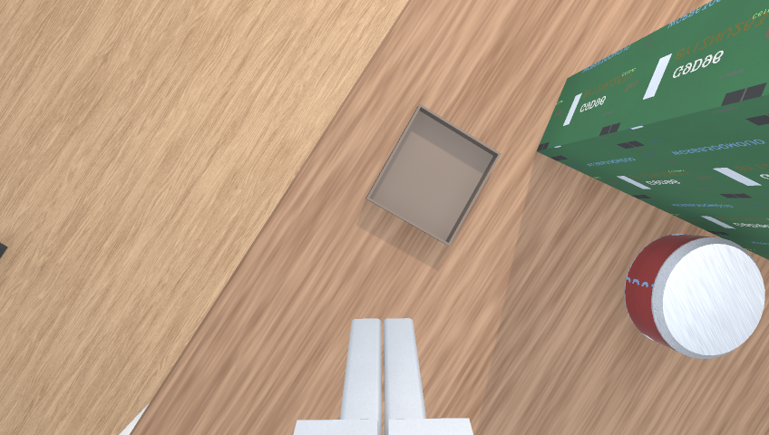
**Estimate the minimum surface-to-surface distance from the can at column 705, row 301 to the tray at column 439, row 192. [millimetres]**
About 130 mm.

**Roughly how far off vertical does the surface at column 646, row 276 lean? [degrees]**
About 0°.

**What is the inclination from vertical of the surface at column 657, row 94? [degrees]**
About 0°.

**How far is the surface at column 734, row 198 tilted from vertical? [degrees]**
About 0°.

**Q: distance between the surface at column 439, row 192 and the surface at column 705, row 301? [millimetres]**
About 194 mm.

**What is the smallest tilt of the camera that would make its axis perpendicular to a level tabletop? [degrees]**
About 7°.

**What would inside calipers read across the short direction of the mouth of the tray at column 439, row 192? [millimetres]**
About 63 mm.

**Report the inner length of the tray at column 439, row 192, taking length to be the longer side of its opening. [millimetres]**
About 70 mm.

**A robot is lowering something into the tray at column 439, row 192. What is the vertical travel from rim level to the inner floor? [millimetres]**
About 9 mm.

